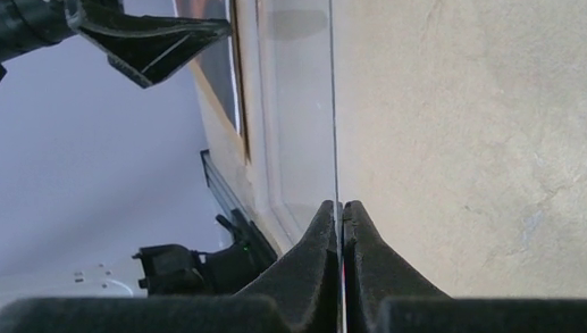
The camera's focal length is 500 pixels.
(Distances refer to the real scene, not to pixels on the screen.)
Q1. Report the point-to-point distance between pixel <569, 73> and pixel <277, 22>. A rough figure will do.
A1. 259 millimetres

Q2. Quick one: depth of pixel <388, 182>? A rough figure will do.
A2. 275 millimetres

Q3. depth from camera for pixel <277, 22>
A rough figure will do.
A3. 371 millimetres

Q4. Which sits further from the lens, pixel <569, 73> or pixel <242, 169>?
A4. Pixel <242, 169>

